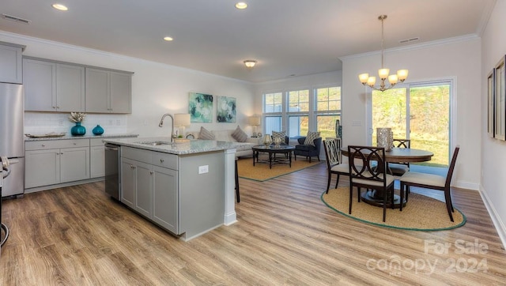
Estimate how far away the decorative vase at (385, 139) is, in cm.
353.7
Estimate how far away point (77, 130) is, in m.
4.738
